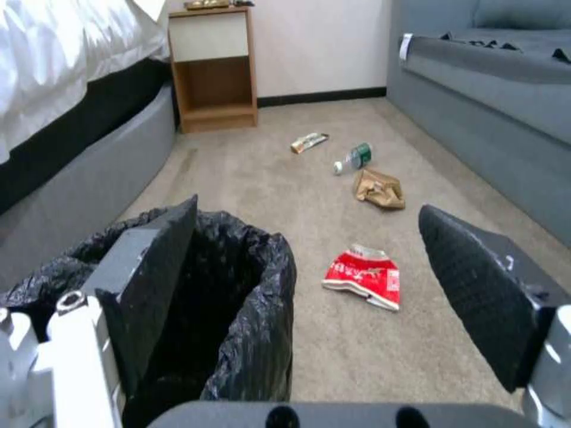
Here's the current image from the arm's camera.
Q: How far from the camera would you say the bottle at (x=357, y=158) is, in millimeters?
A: 1081 mm
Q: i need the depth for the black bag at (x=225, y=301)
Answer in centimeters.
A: 38.4 cm
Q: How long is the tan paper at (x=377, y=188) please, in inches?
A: 6.1 in
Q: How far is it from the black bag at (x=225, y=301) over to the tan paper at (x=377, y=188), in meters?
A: 0.652 m
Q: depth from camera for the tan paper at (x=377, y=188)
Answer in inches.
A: 35.5 in
